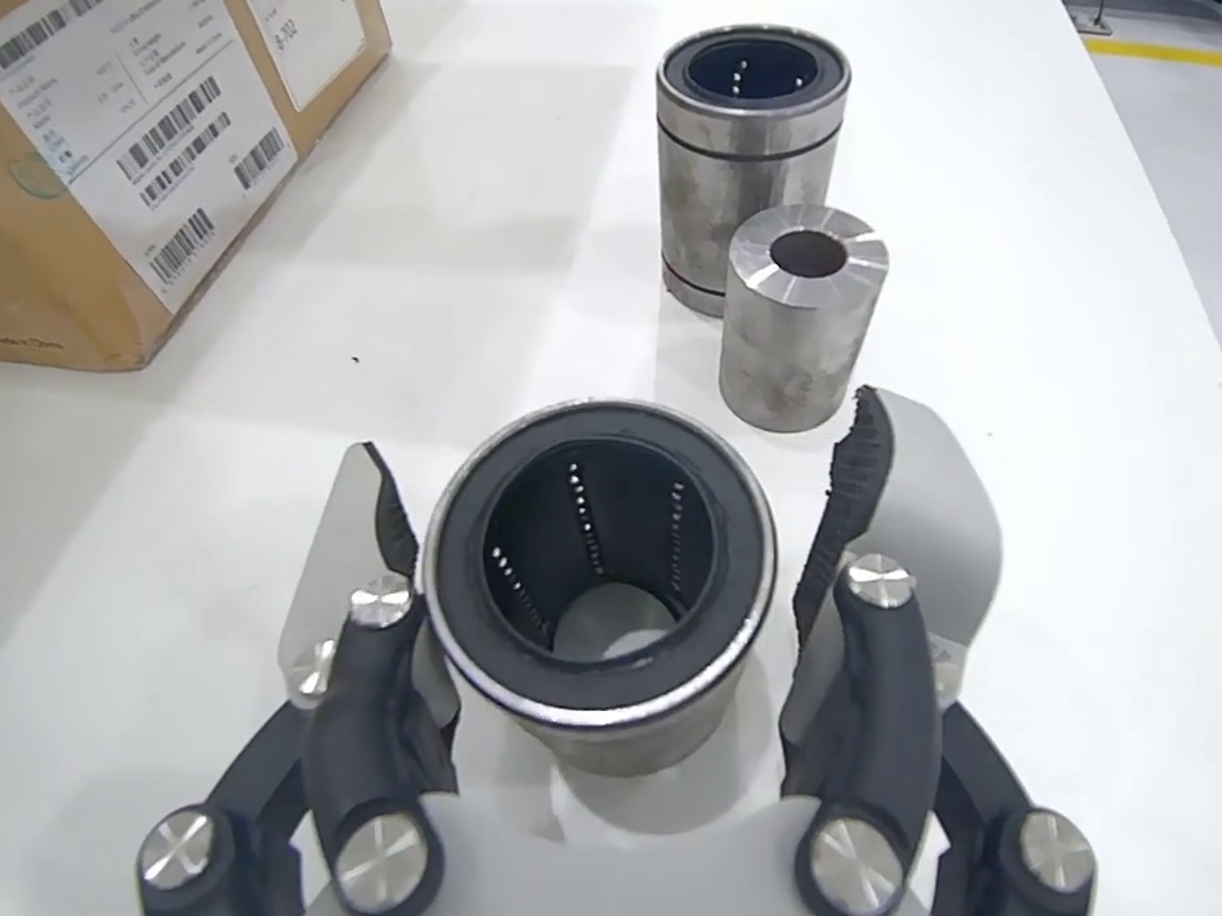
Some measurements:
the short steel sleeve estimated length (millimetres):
61
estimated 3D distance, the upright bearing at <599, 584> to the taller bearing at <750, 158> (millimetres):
113
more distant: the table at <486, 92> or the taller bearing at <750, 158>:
table
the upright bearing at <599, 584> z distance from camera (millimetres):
146
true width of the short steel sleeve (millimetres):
35
